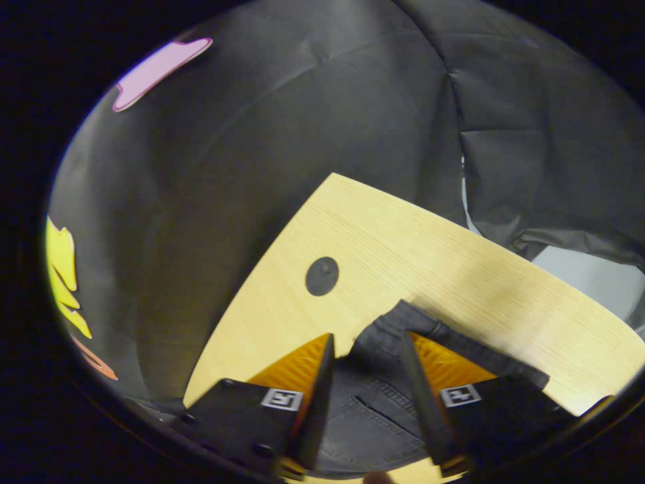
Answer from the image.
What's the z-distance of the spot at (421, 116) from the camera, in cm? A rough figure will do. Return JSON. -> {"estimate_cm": 38}
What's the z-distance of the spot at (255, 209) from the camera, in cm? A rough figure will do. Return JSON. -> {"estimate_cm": 36}
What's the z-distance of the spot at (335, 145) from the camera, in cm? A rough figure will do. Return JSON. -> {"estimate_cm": 35}
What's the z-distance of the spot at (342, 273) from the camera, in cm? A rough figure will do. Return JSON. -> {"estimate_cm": 24}
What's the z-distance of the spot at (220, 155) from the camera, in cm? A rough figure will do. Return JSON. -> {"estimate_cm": 28}
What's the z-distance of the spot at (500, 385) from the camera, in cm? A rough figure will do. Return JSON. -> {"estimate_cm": 4}
